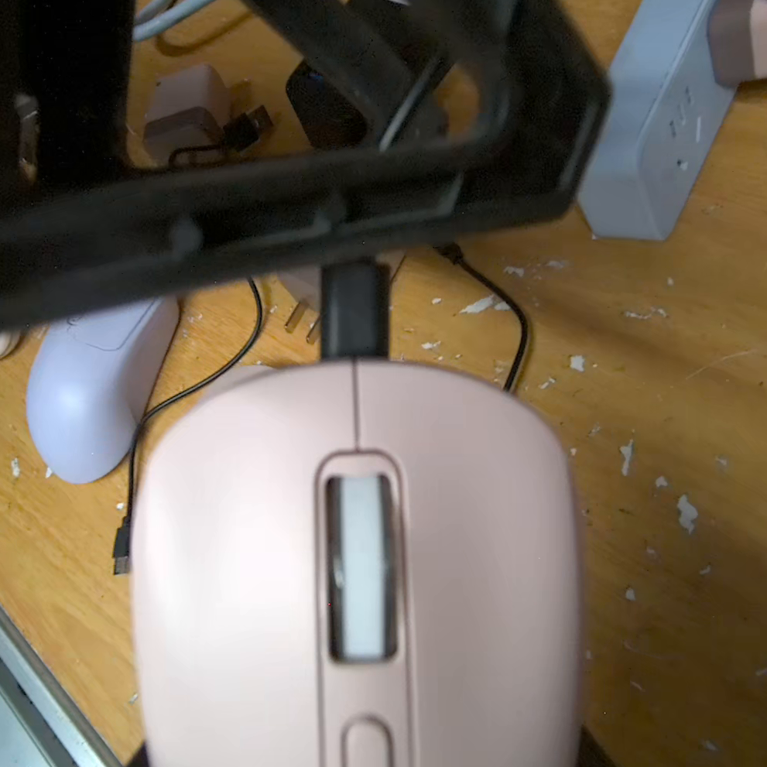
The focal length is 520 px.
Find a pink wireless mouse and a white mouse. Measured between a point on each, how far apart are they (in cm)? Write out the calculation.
Pink wireless mouse: pixel (357, 563), depth ≈ 6.0 cm
White mouse: pixel (99, 359), depth ≈ 24.3 cm
Difference across the image ≈ 12.4 cm
Depth difference = 24.3 - 6.0 = 18.3 cm
Distance = √(difference across the image² + depth difference²) = √(12.4² + 18.3²) = 22.1 cm
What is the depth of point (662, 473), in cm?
17.9
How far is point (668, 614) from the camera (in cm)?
16.8
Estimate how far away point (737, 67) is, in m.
0.18
